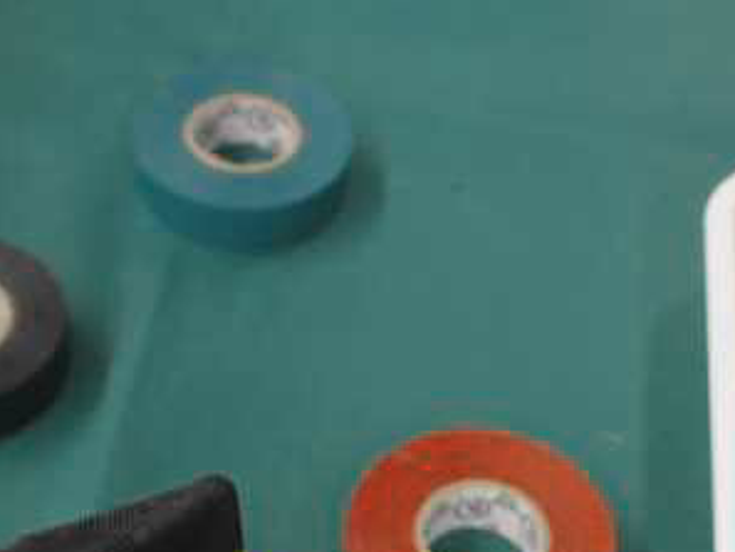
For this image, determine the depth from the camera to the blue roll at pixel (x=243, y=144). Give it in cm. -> 51.8 centimetres, roughly.
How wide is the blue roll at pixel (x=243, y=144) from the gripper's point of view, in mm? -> The blue roll at pixel (x=243, y=144): about 67 millimetres.
